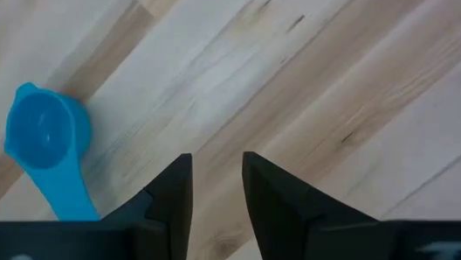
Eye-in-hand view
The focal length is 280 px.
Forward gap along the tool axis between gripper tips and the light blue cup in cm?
Roughly 13.6 cm

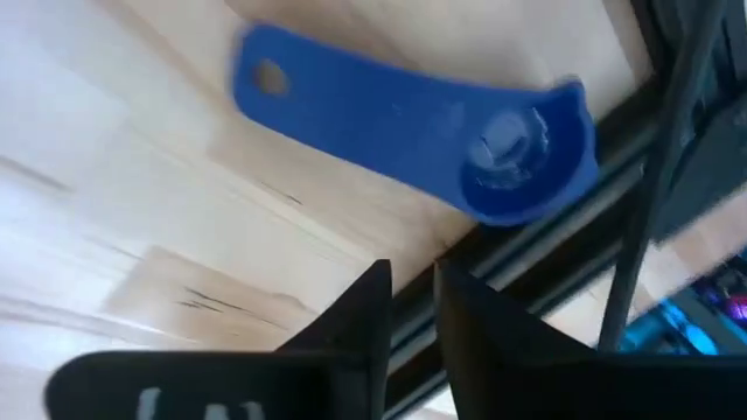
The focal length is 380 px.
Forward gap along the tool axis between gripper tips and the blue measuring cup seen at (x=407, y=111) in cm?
Roughly 2.7 cm

